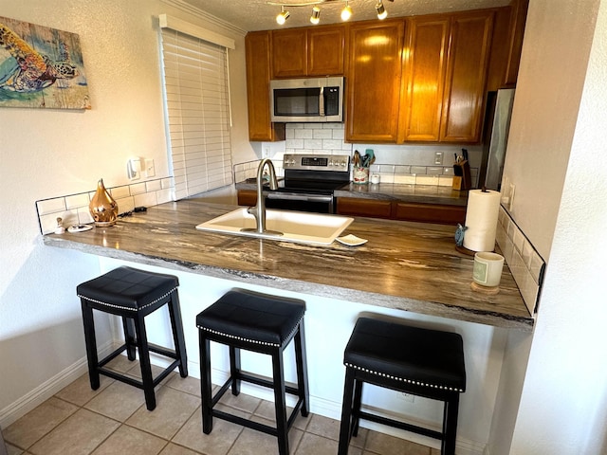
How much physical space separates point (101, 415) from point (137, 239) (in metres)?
0.95

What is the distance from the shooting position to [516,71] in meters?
2.43

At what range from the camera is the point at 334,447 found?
65.6 inches

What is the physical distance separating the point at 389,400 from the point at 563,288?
1008 mm

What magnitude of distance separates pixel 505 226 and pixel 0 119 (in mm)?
2318

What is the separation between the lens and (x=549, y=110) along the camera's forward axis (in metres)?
1.13

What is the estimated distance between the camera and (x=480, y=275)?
48.1 inches

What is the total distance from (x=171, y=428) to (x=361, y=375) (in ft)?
3.55

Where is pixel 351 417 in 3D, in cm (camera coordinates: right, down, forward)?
(21, 82, 154)

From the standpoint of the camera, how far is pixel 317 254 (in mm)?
1575

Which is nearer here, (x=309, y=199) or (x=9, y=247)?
(x=9, y=247)

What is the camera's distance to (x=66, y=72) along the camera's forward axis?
186 cm

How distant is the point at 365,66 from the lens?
3.09 metres

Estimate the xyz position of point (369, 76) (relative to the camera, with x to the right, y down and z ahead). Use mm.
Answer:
(571, -1311, 3100)

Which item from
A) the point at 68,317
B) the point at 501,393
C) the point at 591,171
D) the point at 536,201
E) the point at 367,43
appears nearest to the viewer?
the point at 591,171

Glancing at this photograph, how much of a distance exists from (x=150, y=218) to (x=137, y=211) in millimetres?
215

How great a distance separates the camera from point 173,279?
192cm

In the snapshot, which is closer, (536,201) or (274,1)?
(536,201)

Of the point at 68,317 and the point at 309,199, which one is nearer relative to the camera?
the point at 68,317

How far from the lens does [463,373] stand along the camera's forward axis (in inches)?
47.7

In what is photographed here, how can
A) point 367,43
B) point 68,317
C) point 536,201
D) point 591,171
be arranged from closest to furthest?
point 591,171 < point 536,201 < point 68,317 < point 367,43

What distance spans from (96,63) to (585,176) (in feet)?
7.67

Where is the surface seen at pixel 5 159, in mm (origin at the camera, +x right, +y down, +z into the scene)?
(-1388, -316, 1664)
